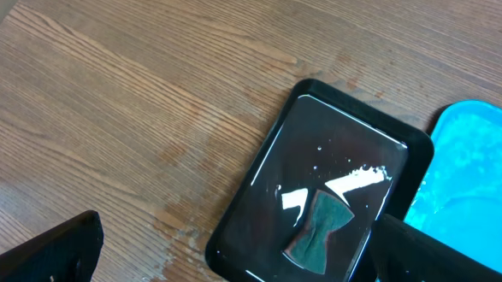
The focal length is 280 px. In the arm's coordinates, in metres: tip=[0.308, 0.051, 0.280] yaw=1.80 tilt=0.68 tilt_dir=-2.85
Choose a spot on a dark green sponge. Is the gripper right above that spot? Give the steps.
Dark green sponge: at (318, 225)
Where the gripper would land: (246, 199)
Gap right in the image ≈ 0.093 m
Gap up in the image ≈ -0.031 m
Image right, in the arm's axes = (cos(yaw), sin(yaw)) = (cos(1.80), sin(1.80)) = (-0.227, 0.974)
Image up, in the arm's axes = (-sin(yaw), cos(yaw)) = (-0.974, -0.227)
Move = gap right * image right + gap up * image up = 0.093 * (-0.227, 0.974) + (-0.031) * (-0.974, -0.227) = (0.009, 0.098) m
New position = tip + move = (0.308, 0.051) + (0.009, 0.098) = (0.317, 0.149) m
Length of the move = sqrt(0.009^2 + 0.098^2) = 0.098 m
Lined up (within 0.02 m)? 0.098 >= 0.02, so no
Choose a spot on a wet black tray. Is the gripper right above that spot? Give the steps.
Wet black tray: at (321, 138)
Where the gripper would land: (246, 199)
Gap right in the image ≈ 0.102 m
Gap up in the image ≈ 0.084 m
Image right, in the arm's axes = (cos(yaw), sin(yaw)) = (cos(1.80), sin(1.80)) = (-0.227, 0.974)
Image up, in the arm's axes = (-sin(yaw), cos(yaw)) = (-0.974, -0.227)
Move = gap right * image right + gap up * image up = 0.102 * (-0.227, 0.974) + 0.084 * (-0.974, -0.227) = (-0.105, 0.080) m
New position = tip + move = (0.308, 0.051) + (-0.105, 0.080) = (0.203, 0.131) m
Length of the move = sqrt((-0.105)^2 + 0.080^2) = 0.132 m
Lined up (within 0.02 m)? 0.132 >= 0.02, so no
